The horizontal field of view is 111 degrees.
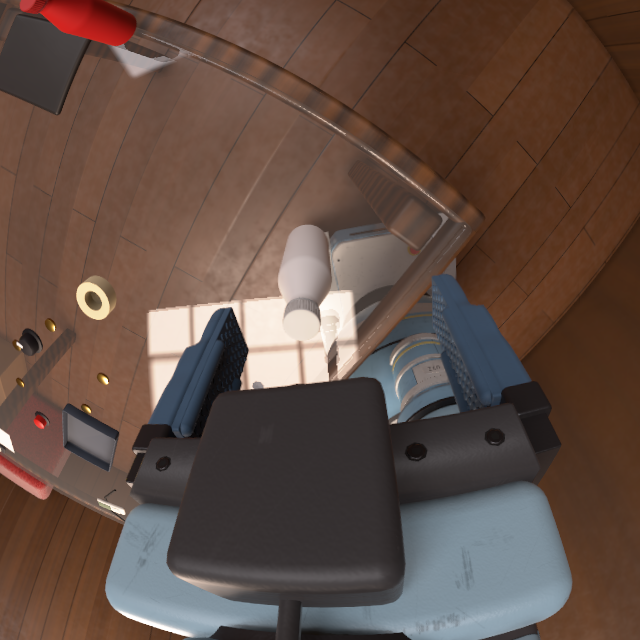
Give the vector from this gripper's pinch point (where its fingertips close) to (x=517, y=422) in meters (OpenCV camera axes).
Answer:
(0.037, 0.025, -0.096)

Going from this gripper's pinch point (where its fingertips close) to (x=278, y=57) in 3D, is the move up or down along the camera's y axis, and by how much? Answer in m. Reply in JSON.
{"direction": "up", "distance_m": 0.878}

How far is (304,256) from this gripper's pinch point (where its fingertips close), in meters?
0.166

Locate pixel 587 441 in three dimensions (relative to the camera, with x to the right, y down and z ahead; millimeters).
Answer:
(1119, 508, 1001)

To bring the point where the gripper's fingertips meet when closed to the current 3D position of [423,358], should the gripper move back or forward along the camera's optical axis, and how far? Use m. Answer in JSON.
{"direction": "forward", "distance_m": 0.473}

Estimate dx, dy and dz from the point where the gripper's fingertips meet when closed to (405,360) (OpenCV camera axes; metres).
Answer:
(0.170, 0.086, 0.506)

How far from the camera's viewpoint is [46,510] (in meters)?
1.492

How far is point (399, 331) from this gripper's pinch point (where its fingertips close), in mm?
623

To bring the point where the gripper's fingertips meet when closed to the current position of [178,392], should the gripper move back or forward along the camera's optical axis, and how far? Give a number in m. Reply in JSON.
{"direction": "back", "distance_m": 0.050}

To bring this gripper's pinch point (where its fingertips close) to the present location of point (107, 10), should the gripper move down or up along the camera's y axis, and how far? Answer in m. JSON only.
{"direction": "up", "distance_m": 0.335}

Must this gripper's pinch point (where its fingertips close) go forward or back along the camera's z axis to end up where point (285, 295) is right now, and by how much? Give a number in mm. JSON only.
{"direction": "forward", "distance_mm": 135}

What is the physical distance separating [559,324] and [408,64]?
1408mm

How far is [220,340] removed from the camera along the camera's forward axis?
0.135 m

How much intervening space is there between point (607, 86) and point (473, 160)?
2.782 feet

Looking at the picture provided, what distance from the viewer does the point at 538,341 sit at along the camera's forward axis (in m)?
1.490

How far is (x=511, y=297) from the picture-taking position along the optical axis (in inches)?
53.23

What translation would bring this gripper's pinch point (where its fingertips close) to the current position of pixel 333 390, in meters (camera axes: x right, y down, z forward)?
(-0.004, 0.014, -0.104)

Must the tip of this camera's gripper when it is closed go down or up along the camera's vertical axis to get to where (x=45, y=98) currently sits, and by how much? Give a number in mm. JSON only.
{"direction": "up", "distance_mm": 313}

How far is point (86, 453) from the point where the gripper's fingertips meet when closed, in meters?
0.924

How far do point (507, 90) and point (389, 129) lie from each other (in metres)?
0.510
